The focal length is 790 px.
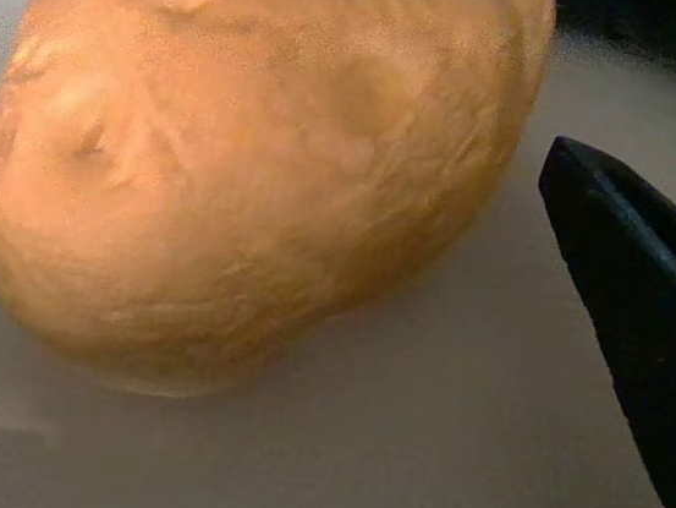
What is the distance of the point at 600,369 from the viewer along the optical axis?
0.13 meters

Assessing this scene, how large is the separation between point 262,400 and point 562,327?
0.05 meters

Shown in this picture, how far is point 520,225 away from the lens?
14.1 centimetres

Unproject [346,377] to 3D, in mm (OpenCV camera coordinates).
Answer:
(1, 18, 120)

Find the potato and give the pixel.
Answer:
[252,134]

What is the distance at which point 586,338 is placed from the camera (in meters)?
0.13

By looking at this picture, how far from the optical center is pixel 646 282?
10.2 cm

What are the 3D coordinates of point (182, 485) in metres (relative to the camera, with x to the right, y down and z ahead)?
(-0.021, 0.031, 0.108)

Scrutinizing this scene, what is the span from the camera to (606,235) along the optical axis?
11.0 centimetres

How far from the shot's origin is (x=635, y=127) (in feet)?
0.53

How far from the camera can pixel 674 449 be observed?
0.323ft

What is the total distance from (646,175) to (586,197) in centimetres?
4.7

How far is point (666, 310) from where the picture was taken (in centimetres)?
9.9
